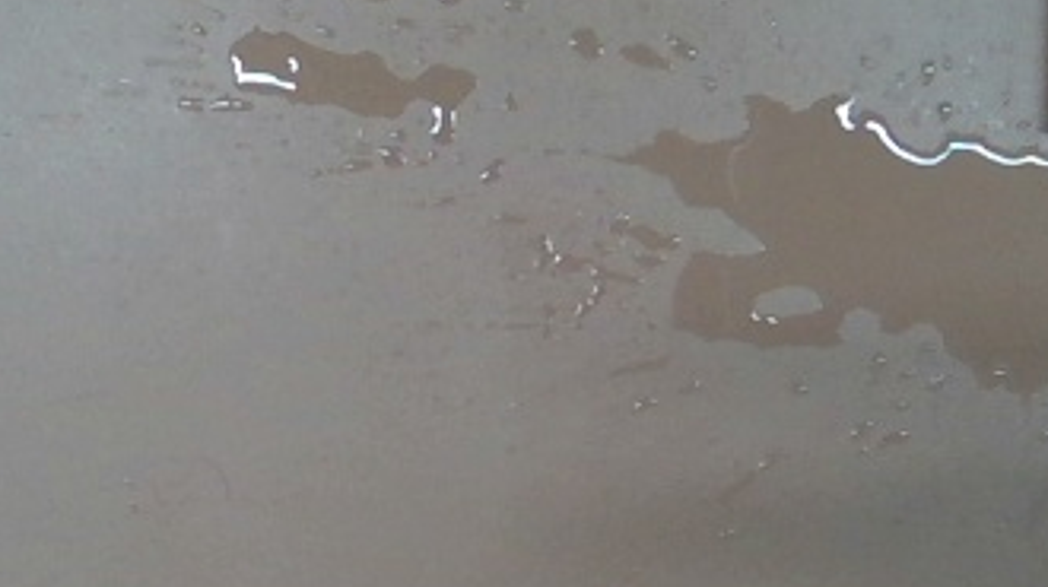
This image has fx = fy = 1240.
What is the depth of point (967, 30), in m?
0.601
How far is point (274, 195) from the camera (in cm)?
62.1
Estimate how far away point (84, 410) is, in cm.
64.4
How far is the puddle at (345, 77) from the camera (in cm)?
61.5
